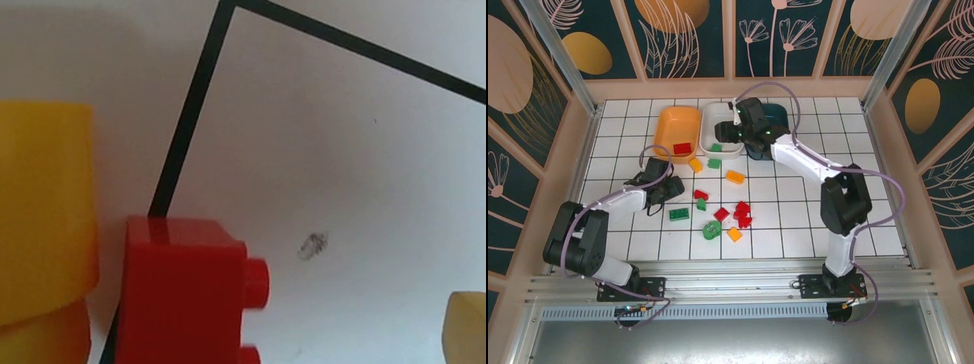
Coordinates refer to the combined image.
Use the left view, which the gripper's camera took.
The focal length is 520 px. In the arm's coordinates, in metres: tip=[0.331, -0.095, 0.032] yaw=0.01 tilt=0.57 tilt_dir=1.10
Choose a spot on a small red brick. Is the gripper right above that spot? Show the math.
Small red brick: pixel (186, 327)
Spot straight below the gripper: (266, 316)
Offset right in the picture ~ -0.016 m
Offset up in the picture ~ 0.001 m
Picture right, in the arm's axes = (cos(yaw), sin(yaw)) = (cos(0.01), sin(0.01)) = (1.000, 0.010)
Picture up, in the arm's axes = (-sin(yaw), cos(yaw)) = (-0.010, 1.000)
Move = offset right * picture right + offset up * picture up = -0.016 * (1.000, 0.010) + 0.001 * (-0.010, 1.000) = (-0.016, 0.001) m
Goal = tip + move = (0.331, -0.095) + (-0.016, 0.001) = (0.315, -0.094) m
Length of the move = sqrt((-0.016)**2 + 0.001**2) = 0.016 m
Lined up (within 0.02 m)? 0.016 < 0.02, so yes
